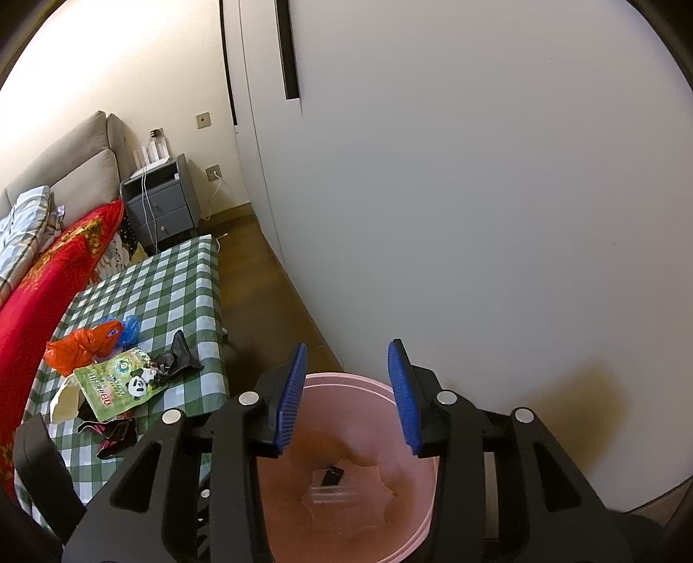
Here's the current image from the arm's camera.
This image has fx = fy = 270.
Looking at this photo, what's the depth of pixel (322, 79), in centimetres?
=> Somewhere near 20.0 cm.
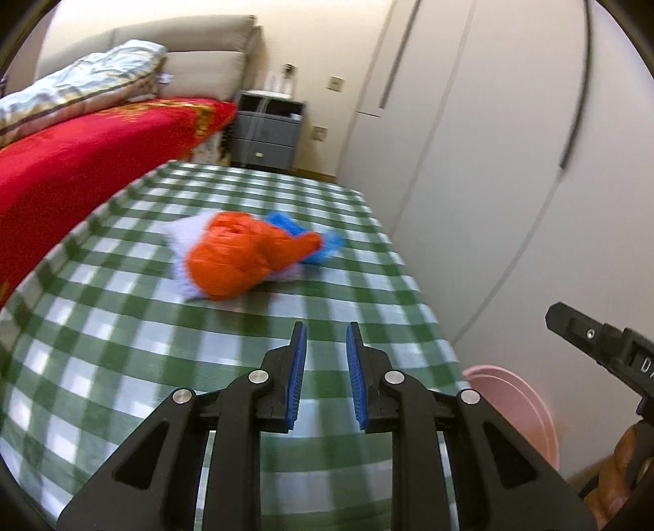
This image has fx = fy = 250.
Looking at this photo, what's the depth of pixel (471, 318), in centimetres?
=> Somewhere near 44.7 cm.
